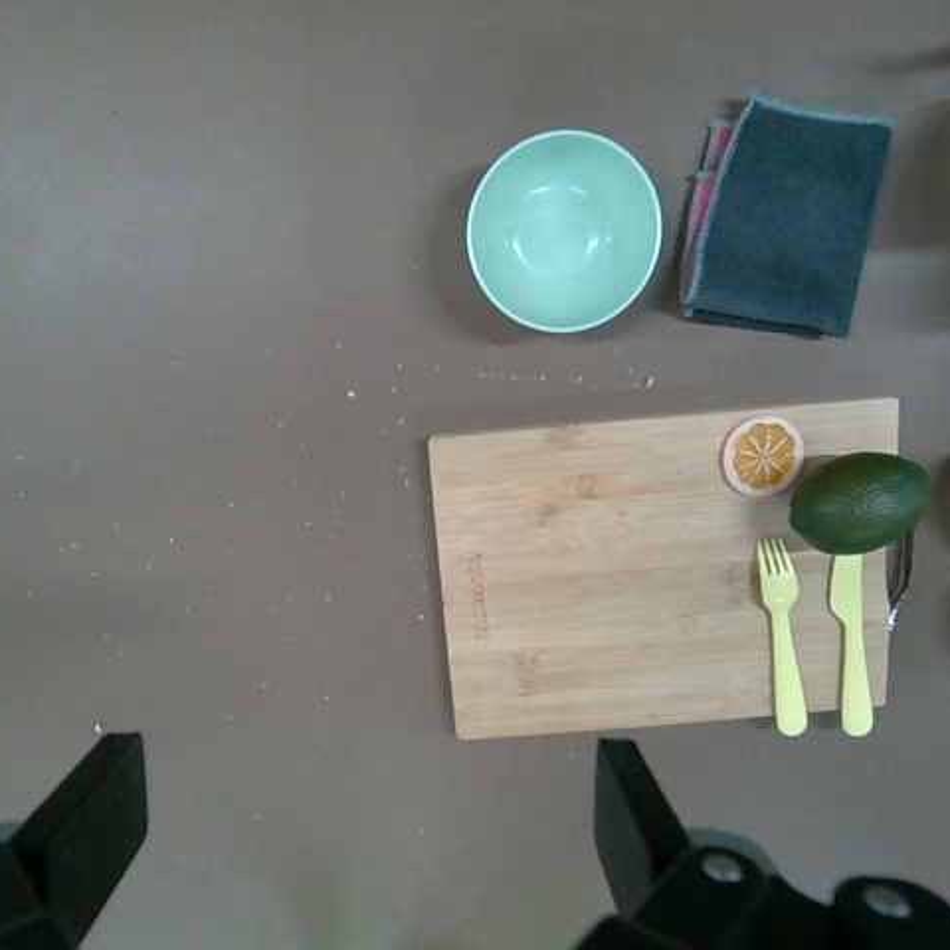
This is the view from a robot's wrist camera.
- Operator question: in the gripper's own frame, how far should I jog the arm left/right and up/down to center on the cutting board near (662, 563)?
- right: 18 cm / down: 5 cm
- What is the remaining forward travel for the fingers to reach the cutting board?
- around 38 cm
